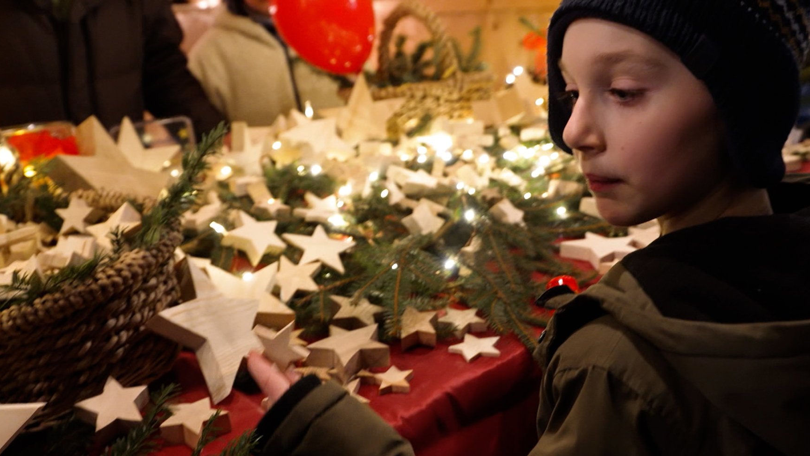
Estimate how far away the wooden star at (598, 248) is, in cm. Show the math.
Edge pixels: (561, 242), (634, 250)
Real size: about 15.2 cm
Size in pixels = sqrt((634 - 561)^2 + (250 - 242)^2) = 73 px
Focal length: about 640 px
Depth = focal length * real size / size in pixels = 640 * 15.2 / 73 = 133.3 cm
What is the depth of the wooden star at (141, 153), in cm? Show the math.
Edge pixels: (119, 127), (173, 157)
Real size: about 14.9 cm
Size in pixels = sqrt((173 - 119)^2 + (157 - 127)^2) = 62 px
Depth = focal length * real size / size in pixels = 640 * 14.9 / 62 = 153.8 cm
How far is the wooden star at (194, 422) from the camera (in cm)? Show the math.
Edge pixels: (161, 431), (229, 416)
Real size: about 8.9 cm
Size in pixels = sqrt((229 - 161)^2 + (431 - 416)^2) = 70 px
Depth = focal length * real size / size in pixels = 640 * 8.9 / 70 = 81.4 cm
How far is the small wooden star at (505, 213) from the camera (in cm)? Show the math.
Edge pixels: (495, 203), (522, 224)
Real size: about 7.5 cm
Size in pixels = sqrt((522 - 495)^2 + (224 - 203)^2) = 34 px
Depth = focal length * real size / size in pixels = 640 * 7.5 / 34 = 141.2 cm
